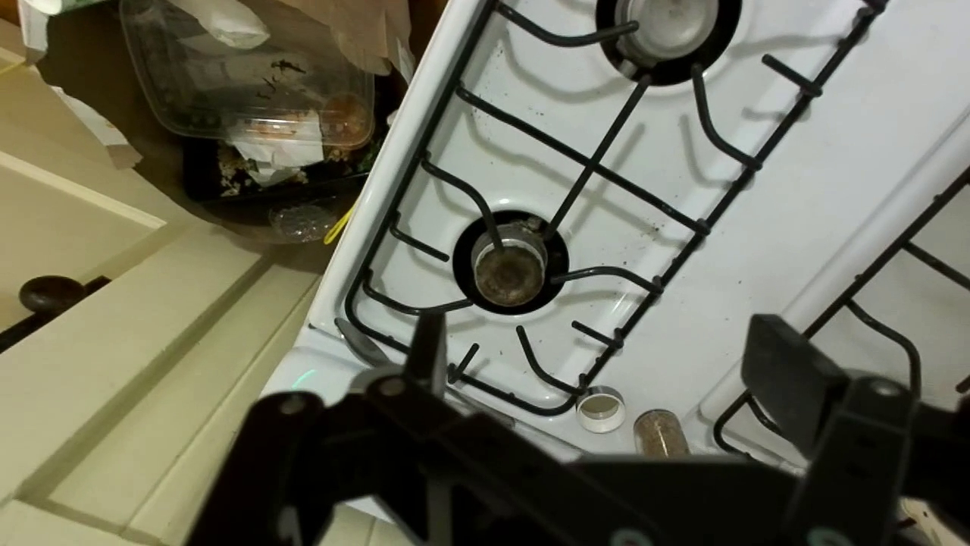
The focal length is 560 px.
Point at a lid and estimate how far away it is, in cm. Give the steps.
Position in the image: (254, 80)
Edges: (133, 61), (372, 78)
Size in pixels = √((372 - 133)² + (78 - 61)²) = 240 px
Actual size ≈ 23.0 cm
Depth = focal length · actual size / size in pixels = 560 · 23.0 / 240 = 53.7 cm
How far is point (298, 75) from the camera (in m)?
0.590
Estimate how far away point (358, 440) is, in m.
0.111
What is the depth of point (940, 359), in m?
0.458
